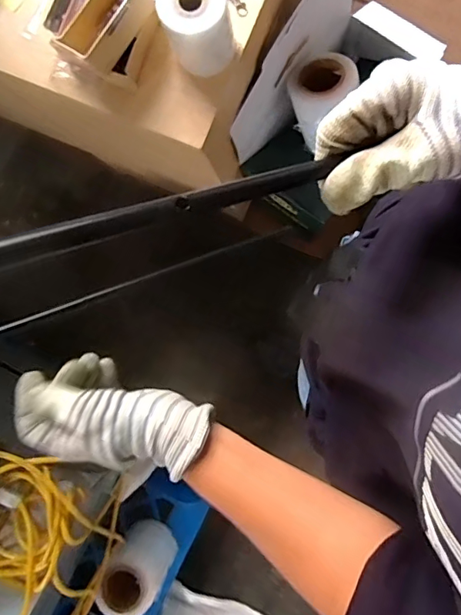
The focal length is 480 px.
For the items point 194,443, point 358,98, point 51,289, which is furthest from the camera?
point 51,289

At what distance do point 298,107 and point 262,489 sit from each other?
2.235 ft

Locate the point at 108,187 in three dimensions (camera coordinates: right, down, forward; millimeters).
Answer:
(-334, -339, 1317)

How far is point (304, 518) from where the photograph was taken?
1.108 ft

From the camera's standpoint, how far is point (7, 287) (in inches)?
45.37

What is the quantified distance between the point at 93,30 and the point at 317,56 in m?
0.427

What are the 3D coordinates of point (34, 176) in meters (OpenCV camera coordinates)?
(-0.514, -0.353, 1.266)

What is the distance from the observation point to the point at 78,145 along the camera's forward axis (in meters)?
1.163

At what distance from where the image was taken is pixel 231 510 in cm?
34.6

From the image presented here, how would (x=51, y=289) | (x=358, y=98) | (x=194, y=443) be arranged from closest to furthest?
1. (x=358, y=98)
2. (x=194, y=443)
3. (x=51, y=289)

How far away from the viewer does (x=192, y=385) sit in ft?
4.063

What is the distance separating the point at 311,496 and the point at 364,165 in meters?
0.239

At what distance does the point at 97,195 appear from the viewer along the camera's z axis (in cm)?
131.6

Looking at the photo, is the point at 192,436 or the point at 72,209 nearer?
the point at 192,436

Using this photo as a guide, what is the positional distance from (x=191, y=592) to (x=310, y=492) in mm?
1018

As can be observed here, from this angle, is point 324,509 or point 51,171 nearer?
point 324,509

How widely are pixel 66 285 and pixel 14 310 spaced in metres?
0.124

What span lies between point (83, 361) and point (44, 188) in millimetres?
1029

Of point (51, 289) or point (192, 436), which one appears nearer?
point (192, 436)

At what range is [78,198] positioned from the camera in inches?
51.44

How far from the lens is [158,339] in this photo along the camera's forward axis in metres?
1.210

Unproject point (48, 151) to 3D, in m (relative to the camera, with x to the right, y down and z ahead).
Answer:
(-0.479, -0.419, 1.256)

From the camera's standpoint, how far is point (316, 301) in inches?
16.36
